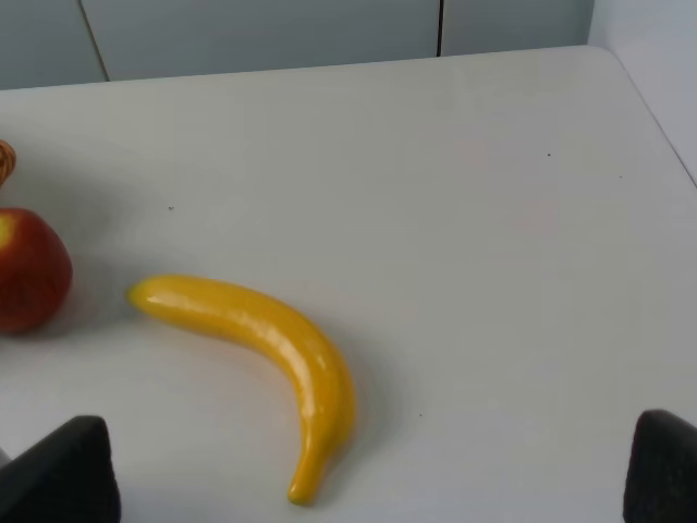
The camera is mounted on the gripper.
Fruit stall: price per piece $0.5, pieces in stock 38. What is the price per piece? $0.5 per piece
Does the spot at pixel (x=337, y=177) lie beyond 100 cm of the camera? no
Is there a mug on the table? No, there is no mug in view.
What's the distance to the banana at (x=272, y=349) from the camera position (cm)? Its depth is about 41.7 cm.
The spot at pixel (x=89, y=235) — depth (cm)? The depth is 51.3 cm.
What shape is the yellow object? Curved, with tapered ends
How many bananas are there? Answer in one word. One
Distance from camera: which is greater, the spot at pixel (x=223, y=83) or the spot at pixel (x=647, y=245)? It's the spot at pixel (x=223, y=83).
